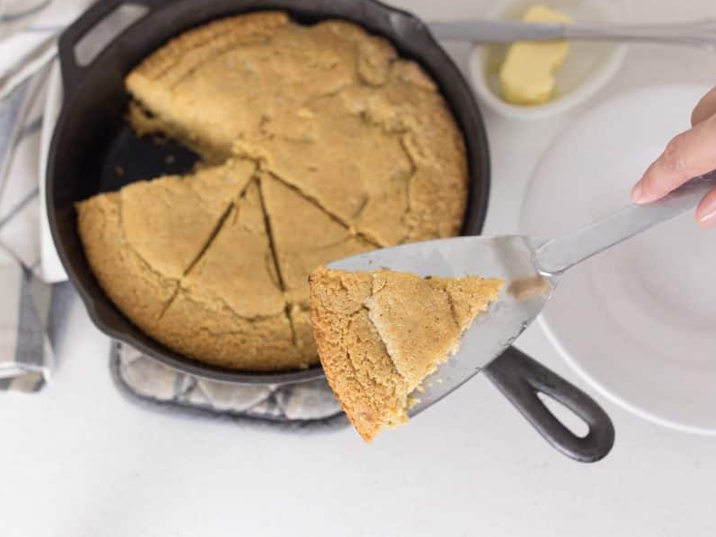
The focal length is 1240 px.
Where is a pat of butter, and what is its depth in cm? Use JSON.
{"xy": [534, 62], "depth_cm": 76.4}
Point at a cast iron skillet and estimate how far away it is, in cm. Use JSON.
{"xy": [129, 159], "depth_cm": 79.4}
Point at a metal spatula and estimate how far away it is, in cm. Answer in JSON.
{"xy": [529, 302], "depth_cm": 63.7}
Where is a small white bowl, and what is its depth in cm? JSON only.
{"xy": [579, 59], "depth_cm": 79.8}
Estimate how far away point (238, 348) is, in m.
0.718
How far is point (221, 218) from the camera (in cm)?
74.2
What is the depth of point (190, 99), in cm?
76.3
